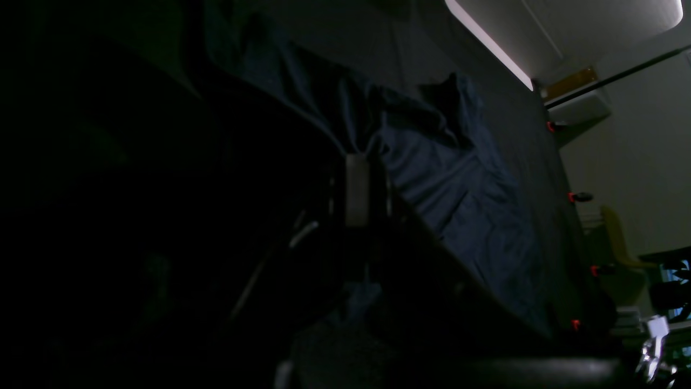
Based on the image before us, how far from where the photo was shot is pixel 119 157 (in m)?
0.172

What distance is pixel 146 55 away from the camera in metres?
0.196

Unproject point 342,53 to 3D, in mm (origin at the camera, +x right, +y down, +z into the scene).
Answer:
(-10, -163, 331)

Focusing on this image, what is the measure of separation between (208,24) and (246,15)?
48 mm

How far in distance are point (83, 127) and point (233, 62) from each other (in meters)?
0.109

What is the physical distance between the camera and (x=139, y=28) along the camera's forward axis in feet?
0.647

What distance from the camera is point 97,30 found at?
0.181 meters

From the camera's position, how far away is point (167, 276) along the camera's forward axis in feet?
0.555

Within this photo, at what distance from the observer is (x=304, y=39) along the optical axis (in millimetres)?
301

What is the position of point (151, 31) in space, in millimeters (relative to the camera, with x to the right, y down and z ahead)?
(-139, -115, 202)

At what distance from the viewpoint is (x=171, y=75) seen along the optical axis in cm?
20.1

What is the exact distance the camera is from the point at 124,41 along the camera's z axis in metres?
0.190

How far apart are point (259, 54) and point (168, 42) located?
68 millimetres

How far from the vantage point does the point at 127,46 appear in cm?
19.0

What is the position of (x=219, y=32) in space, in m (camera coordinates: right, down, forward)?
(-0.104, -0.131, 0.230)
